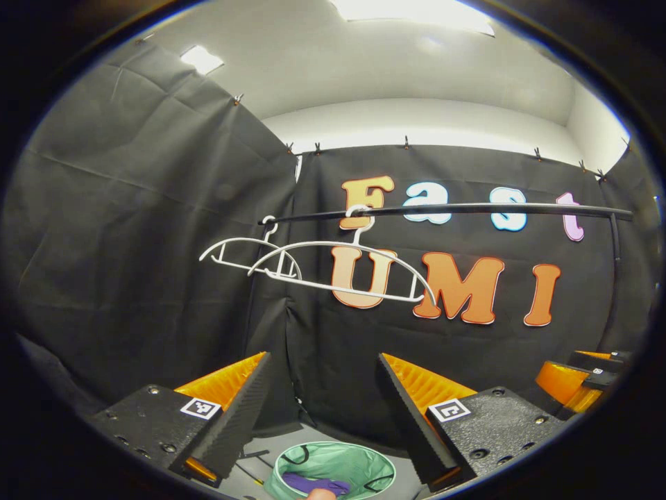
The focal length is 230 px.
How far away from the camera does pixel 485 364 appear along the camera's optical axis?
0.620 metres

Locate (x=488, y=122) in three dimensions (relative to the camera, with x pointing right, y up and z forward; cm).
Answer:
(152.2, 140.8, 139.7)

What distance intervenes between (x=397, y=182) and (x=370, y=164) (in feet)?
0.681

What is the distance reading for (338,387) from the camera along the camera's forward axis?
34.98 inches

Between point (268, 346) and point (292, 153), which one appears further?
point (292, 153)

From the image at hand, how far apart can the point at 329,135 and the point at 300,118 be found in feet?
1.881

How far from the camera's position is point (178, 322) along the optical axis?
607 mm

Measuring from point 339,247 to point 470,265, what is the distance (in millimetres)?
594

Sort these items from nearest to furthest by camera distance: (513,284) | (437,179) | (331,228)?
(513,284)
(437,179)
(331,228)

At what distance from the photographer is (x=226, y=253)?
33.64 inches

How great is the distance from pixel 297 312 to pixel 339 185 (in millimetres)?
796

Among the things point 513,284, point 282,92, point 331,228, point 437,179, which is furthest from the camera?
point 282,92

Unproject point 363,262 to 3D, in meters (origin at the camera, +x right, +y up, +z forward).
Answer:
(0.134, -0.065, 0.977)

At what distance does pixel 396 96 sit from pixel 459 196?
187.9 centimetres

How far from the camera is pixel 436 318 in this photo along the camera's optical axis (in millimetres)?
769

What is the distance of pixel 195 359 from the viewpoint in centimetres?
64.3

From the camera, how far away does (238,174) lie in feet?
2.917

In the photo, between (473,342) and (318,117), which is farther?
(318,117)

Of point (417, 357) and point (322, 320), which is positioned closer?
point (417, 357)

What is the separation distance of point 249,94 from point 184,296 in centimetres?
266.5

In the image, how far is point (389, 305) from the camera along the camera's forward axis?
0.874 meters

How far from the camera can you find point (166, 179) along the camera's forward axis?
55.5cm

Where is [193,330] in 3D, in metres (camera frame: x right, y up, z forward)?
(-0.525, -0.342, 0.664)
